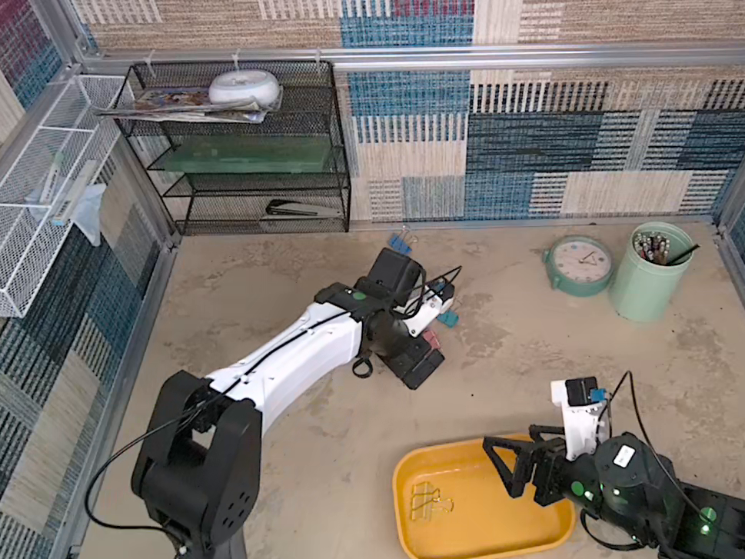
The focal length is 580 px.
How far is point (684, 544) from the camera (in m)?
0.57
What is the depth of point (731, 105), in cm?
106.1
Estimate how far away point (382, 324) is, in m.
0.68
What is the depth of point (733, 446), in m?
0.92
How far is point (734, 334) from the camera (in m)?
1.06
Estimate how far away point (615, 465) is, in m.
0.57
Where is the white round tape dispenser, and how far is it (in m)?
(237, 89), 0.908 m
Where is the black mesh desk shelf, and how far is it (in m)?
(231, 148), 1.048 m
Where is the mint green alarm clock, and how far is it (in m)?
(574, 266), 1.125 m
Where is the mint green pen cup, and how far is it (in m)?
(646, 284), 0.990 m
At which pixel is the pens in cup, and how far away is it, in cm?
(656, 249), 95.1 cm
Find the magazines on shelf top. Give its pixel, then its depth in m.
(185, 103), 0.933 m
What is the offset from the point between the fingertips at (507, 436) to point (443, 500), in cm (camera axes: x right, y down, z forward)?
-8.0, 12.4, 10.8
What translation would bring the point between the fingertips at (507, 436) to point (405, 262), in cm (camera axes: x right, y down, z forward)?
-13.2, -22.5, -1.9
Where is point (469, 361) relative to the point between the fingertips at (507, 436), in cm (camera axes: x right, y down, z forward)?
-3.0, -5.9, 26.9
